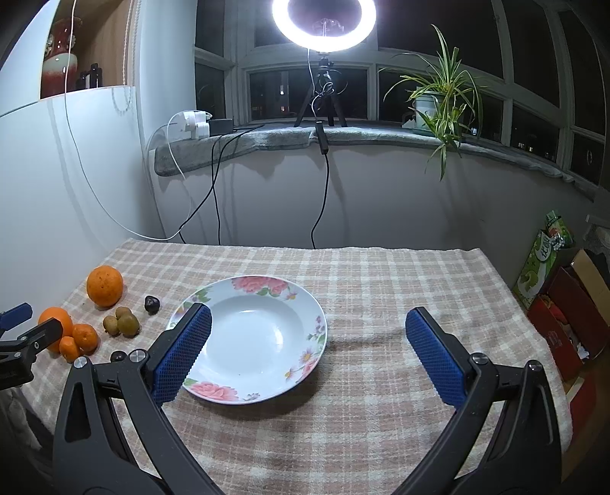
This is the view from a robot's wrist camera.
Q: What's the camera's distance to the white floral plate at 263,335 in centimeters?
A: 24.8
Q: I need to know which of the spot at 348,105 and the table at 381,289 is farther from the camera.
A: spot at 348,105
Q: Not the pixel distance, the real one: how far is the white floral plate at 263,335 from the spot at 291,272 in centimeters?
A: 12.7
